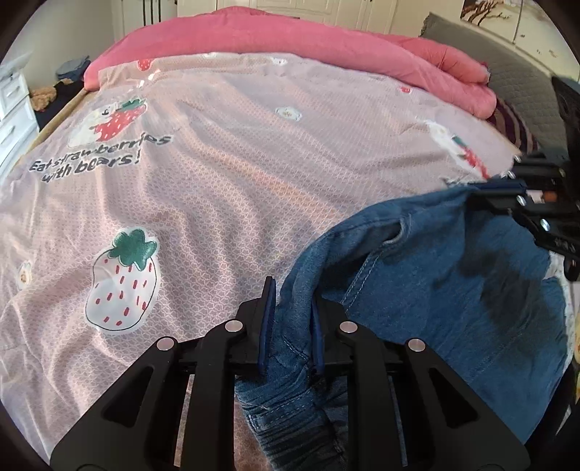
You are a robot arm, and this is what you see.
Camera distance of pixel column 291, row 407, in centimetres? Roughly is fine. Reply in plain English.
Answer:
Pixel column 291, row 407 appears at a camera distance of 7 cm.
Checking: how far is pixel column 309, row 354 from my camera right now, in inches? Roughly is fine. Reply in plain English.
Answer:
Pixel column 309, row 354 is at a depth of 3 in.
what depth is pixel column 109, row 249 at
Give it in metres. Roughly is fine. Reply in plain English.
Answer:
Measured from the camera, pixel column 109, row 249 is 0.11 m away.
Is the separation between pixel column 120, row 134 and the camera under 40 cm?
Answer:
yes
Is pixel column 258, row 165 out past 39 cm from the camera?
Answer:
no
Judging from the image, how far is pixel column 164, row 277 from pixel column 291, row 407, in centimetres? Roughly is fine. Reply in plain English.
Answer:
Pixel column 164, row 277 and pixel column 291, row 407 are 10 cm apart.
